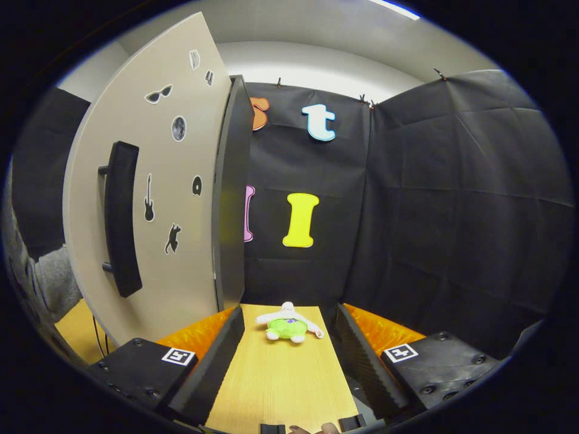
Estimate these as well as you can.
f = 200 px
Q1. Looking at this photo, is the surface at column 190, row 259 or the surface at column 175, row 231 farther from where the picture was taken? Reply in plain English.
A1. The surface at column 190, row 259 lies farther out.

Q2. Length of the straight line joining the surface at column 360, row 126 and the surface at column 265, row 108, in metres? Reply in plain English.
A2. Around 0.537 metres.

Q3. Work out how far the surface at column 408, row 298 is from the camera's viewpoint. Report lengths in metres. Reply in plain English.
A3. The surface at column 408, row 298 sits about 0.653 metres away.

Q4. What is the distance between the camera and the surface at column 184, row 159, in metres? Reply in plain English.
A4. Roughly 0.259 metres.

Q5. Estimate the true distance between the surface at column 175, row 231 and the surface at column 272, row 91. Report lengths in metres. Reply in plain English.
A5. roughly 1.018 metres

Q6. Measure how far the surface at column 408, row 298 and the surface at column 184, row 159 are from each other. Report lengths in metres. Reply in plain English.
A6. Roughly 0.935 metres.

